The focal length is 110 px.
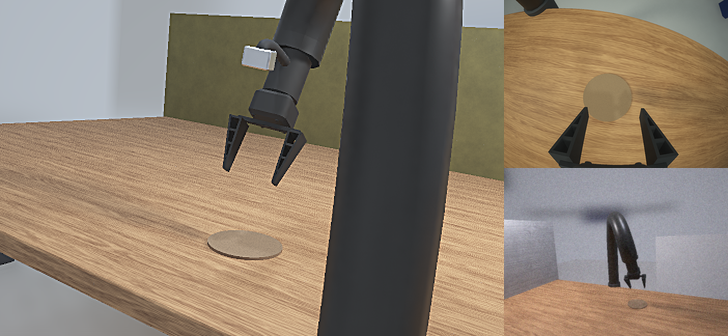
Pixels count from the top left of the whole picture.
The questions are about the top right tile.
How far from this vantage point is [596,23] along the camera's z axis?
0.229 m

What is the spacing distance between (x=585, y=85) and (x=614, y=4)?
1048 mm

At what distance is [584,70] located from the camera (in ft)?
0.751

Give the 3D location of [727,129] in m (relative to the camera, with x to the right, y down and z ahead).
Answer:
(0.492, 0.200, 0.288)

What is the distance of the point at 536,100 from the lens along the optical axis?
218 mm

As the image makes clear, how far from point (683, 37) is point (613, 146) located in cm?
33.6

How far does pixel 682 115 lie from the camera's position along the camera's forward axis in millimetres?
255

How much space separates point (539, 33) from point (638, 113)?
311 millimetres

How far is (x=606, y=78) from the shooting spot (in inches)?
9.06

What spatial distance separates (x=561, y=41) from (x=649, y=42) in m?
0.204

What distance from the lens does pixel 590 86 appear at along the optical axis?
0.745ft

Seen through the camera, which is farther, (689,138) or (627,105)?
(689,138)

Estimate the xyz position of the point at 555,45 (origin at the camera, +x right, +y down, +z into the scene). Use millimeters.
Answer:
(-138, -87, 221)

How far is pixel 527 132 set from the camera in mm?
214

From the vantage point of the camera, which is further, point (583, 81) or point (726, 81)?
point (726, 81)

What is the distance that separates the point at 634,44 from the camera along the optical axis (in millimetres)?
239

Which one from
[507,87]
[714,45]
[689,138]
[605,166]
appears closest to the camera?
[605,166]
